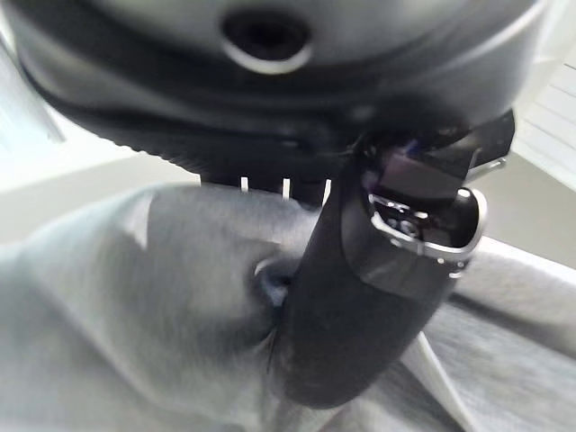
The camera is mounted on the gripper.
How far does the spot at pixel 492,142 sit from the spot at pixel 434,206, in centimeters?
2.0 cm
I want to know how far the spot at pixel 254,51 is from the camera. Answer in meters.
0.046 m
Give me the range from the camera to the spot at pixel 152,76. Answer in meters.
0.047 m
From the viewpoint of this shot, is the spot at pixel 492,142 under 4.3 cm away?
no
